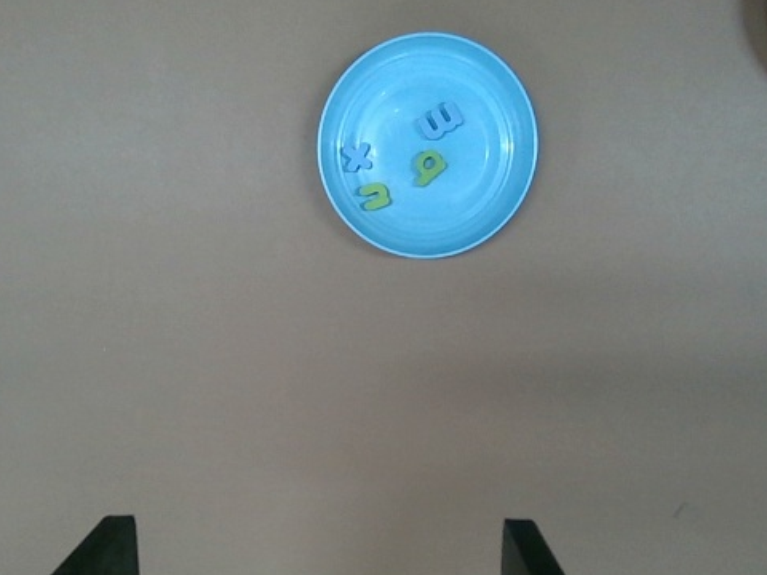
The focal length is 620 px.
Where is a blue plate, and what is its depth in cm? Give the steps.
Position in the image: (429, 128)
Opposite edges: (428, 34), (428, 257)
Apparent size = 257 - 34 = 223 px
Actual size ≈ 19.9 cm
Depth = focal length · actual size / apparent size = 620 · 19.9 / 223 = 55.3 cm
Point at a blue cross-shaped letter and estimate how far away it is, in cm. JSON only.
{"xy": [358, 162], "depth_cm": 57.9}
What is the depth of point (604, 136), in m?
0.58
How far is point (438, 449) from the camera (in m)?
0.64
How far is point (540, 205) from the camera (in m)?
0.59
